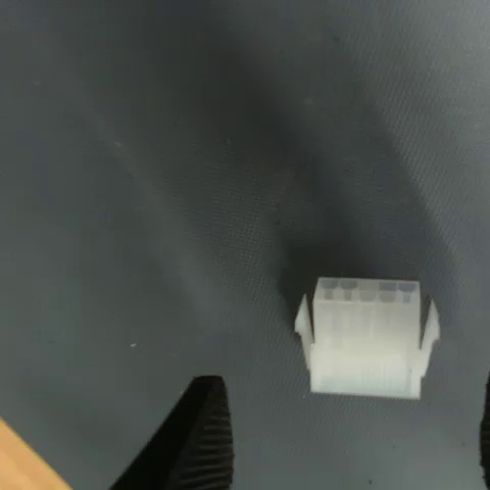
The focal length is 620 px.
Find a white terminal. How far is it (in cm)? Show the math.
Pixel: (363, 346)
Edges: (298, 334), (435, 341)
Apparent span = √((435 − 298)² + (341 − 334)²) = 137 px
Real span ≈ 3.0 cm
Distance = focal length × real span / apparent span = 620 × 3.0 / 137 = 13.6 cm
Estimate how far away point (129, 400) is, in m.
0.163
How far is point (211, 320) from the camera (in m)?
0.148
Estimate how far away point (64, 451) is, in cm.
17.4
